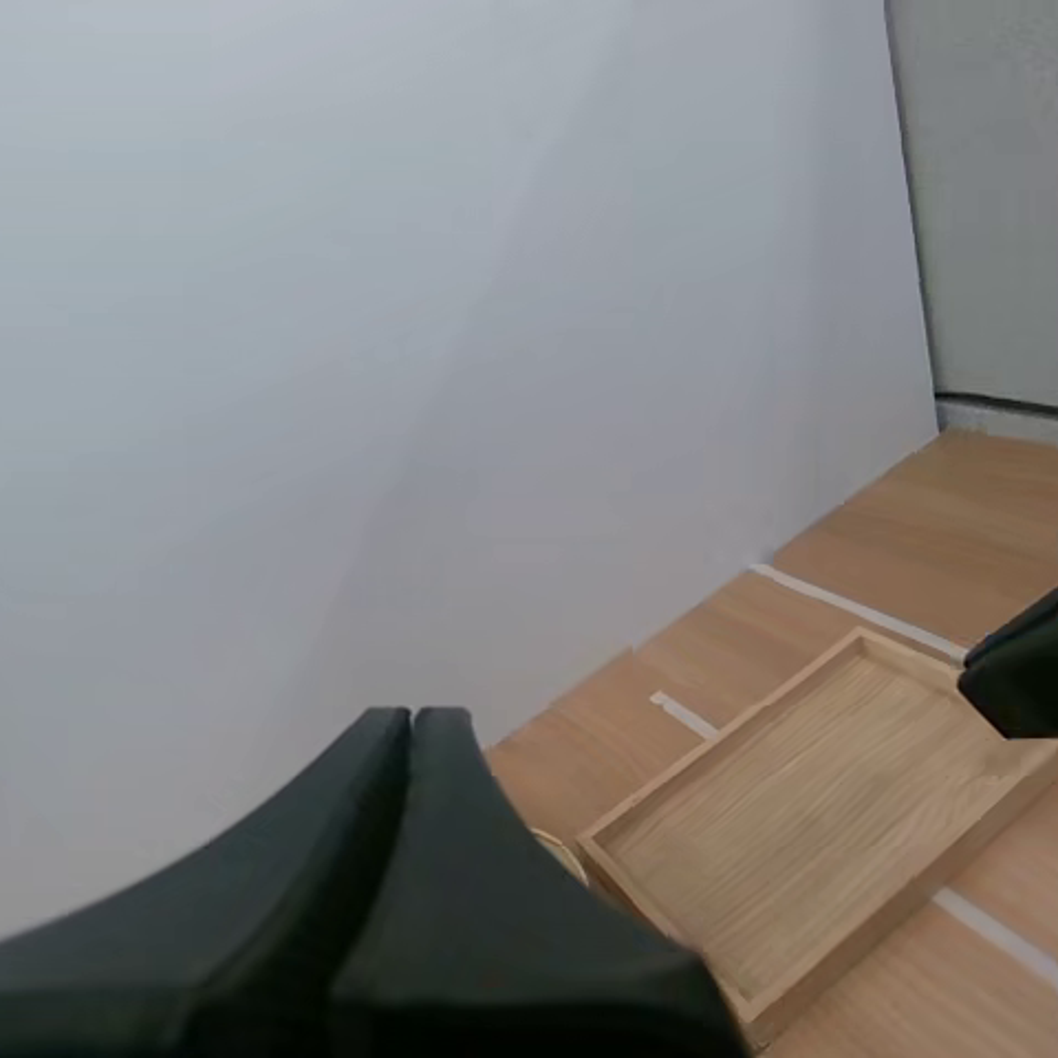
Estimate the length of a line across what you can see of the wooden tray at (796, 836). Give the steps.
True size ~ 16.1 cm
Opposite edges: (750, 713), (922, 902)
Size in the image = sqrt((922 - 750)**2 + (902 - 713)**2) = 256 px
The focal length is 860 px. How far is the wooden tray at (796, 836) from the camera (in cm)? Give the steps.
Distance = focal length * true size / size in the image = 860 * 16.1 / 256 = 54.1 cm
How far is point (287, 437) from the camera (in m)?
0.532
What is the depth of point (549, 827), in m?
0.589
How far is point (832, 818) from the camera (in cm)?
50.8
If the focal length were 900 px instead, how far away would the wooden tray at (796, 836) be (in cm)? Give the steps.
Distance = focal length * true size / size in the image = 900 * 16.1 / 256 = 56.6 cm
